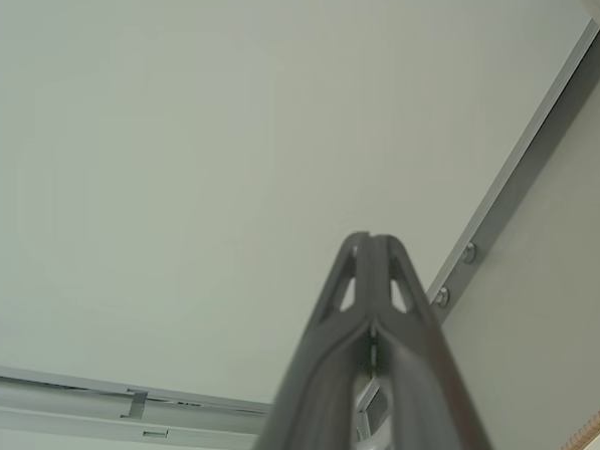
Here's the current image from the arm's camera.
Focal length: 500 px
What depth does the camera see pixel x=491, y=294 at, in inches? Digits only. 30.8
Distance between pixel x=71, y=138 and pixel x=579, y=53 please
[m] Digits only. 0.669
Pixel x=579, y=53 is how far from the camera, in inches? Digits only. 24.2
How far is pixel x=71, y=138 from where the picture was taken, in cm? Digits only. 64.0
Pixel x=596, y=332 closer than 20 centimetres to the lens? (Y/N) N.
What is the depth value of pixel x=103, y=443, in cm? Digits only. 75.9
